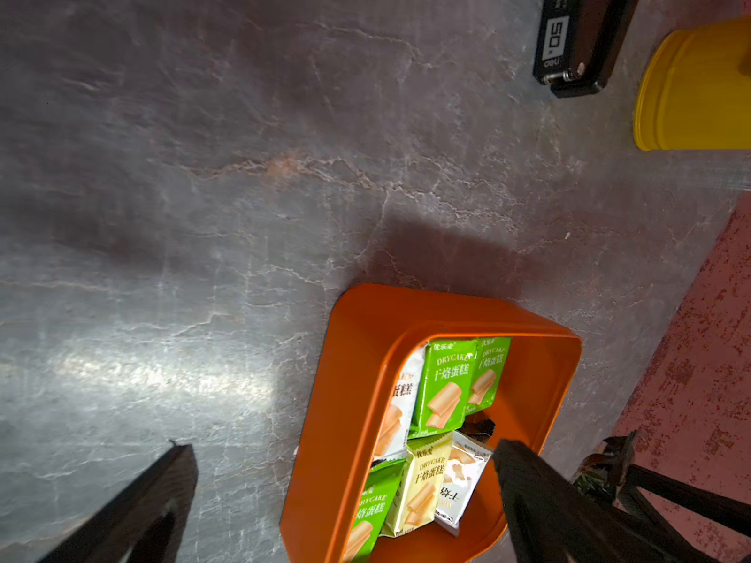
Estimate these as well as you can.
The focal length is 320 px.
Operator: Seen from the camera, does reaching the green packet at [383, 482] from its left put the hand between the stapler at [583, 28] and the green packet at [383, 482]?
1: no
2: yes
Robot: 1
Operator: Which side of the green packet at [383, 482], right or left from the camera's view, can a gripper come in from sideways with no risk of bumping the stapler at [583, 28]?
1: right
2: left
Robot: 2
